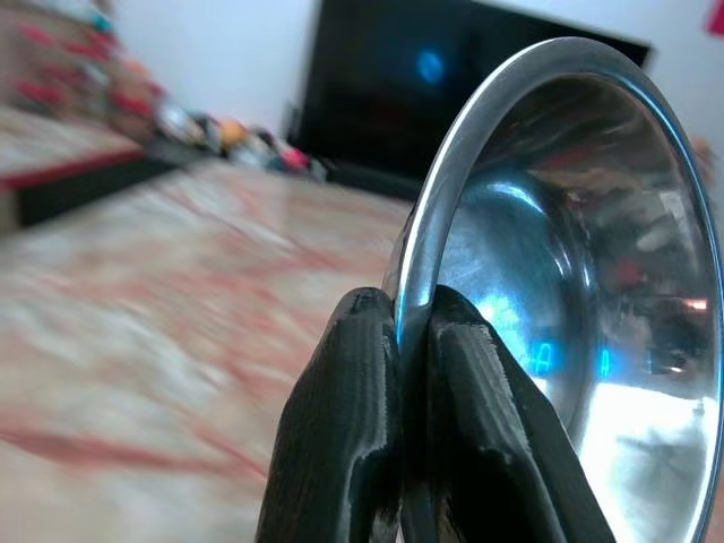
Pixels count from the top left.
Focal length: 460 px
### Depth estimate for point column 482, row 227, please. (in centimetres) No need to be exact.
15 centimetres.

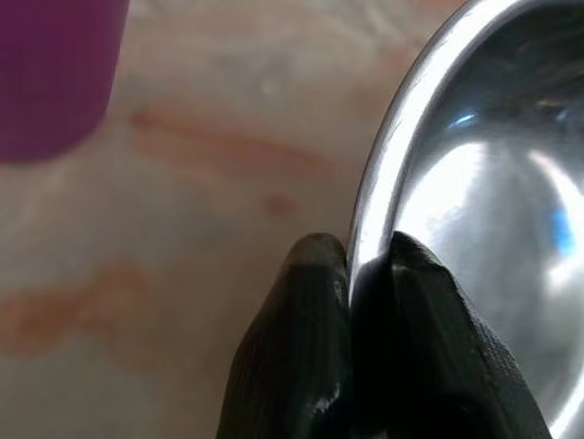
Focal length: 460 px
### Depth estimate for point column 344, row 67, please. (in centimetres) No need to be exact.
22 centimetres.

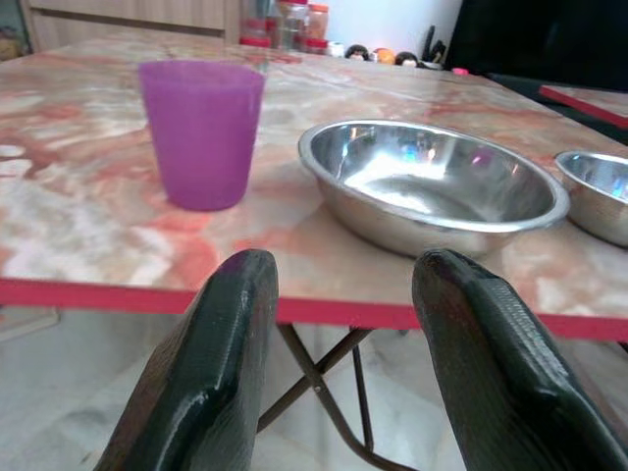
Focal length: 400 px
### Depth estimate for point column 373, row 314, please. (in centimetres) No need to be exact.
21 centimetres.

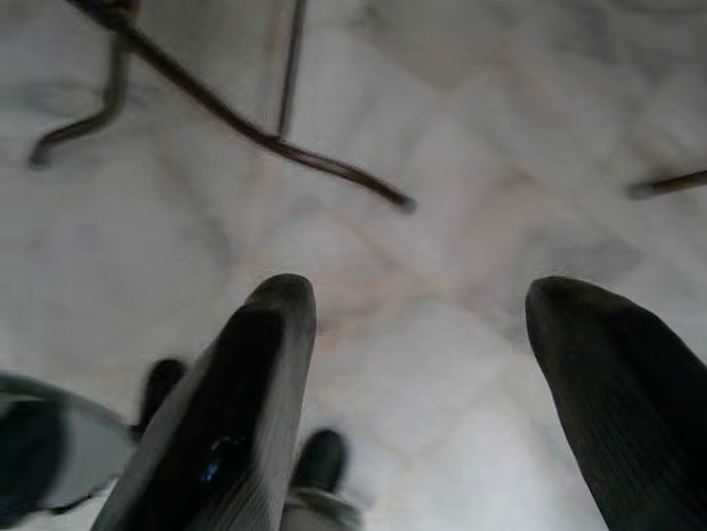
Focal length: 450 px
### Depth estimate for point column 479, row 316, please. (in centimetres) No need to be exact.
68 centimetres.

